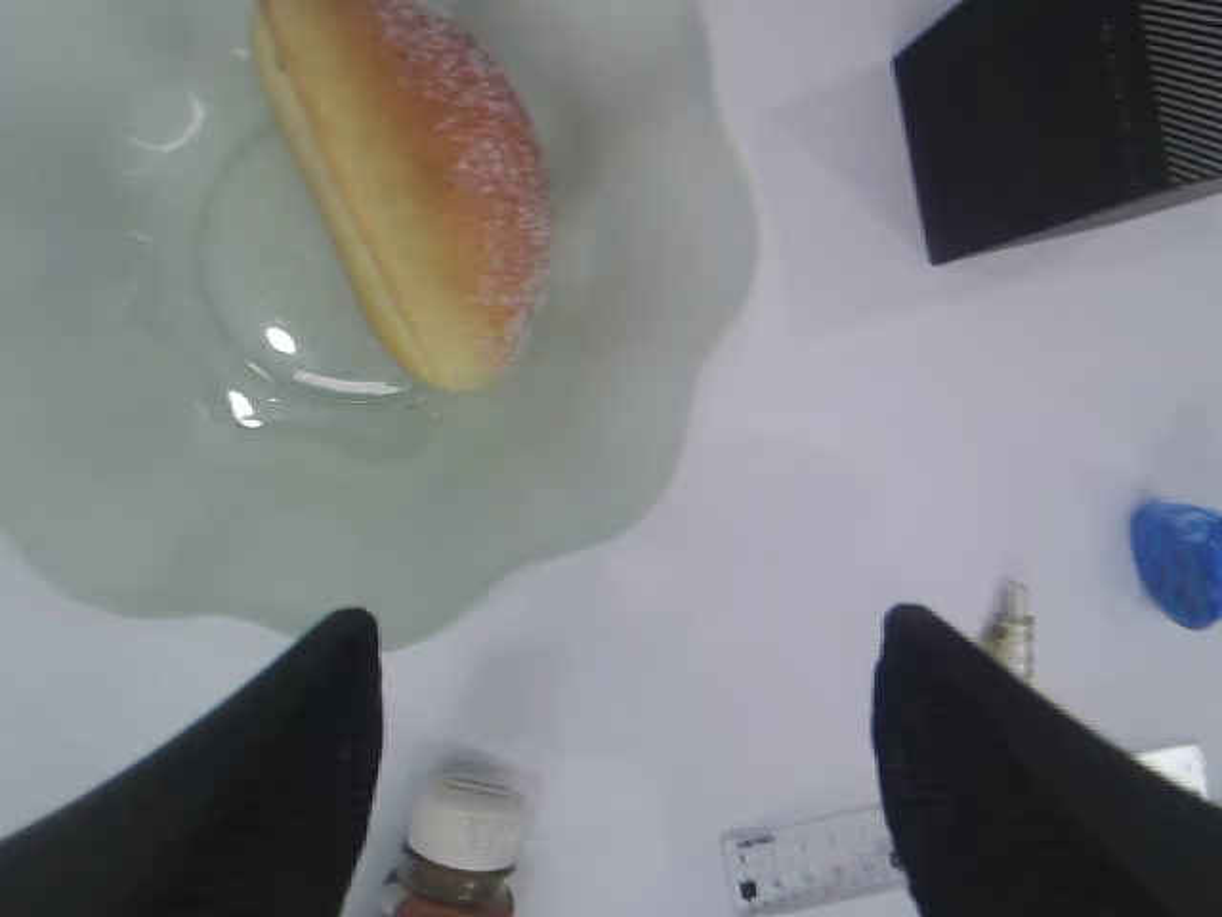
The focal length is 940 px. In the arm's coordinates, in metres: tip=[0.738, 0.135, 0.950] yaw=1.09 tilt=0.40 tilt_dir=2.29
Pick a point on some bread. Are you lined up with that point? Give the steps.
Bread: at (405, 125)
Spot straight below the gripper: (540, 531)
Offset right in the image ≈ -0.036 m
Offset up in the image ≈ 0.104 m
Image right, in the arm's axes = (cos(yaw), sin(yaw)) = (cos(1.09), sin(1.09)) = (0.462, 0.887)
Image up, in the arm's axes = (-sin(yaw), cos(yaw)) = (-0.887, 0.462)
Move = offset right × image right + offset up × image up = -0.036 × (0.462, 0.887) + 0.104 × (-0.887, 0.462) = (-0.109, 0.016) m
Target = tip + move = (0.738, 0.135) + (-0.109, 0.016) = (0.629, 0.151) m
Distance to move = √((-0.109)² + 0.016²) = 0.110 m
Lined up (within 0.02 m)? 0.110 ≥ 0.02, so no
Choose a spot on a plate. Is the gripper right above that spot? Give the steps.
Plate: at (218, 449)
Spot straight below the gripper: (540, 531)
Offset right in the image ≈ -0.093 m
Offset up in the image ≈ 0.025 m
Image right, in the arm's axes = (cos(yaw), sin(yaw)) = (cos(1.09), sin(1.09)) = (0.462, 0.887)
Image up, in the arm's axes = (-sin(yaw), cos(yaw)) = (-0.887, 0.462)
Move = offset right × image right + offset up × image up = -0.093 × (0.462, 0.887) + 0.025 × (-0.887, 0.462) = (-0.065, -0.071) m
Target = tip + move = (0.738, 0.135) + (-0.065, -0.071) = (0.673, 0.064) m
Distance to move = √((-0.065)² + (-0.071)²) = 0.096 m
Lined up (within 0.02 m)? 0.096 ≥ 0.02, so no
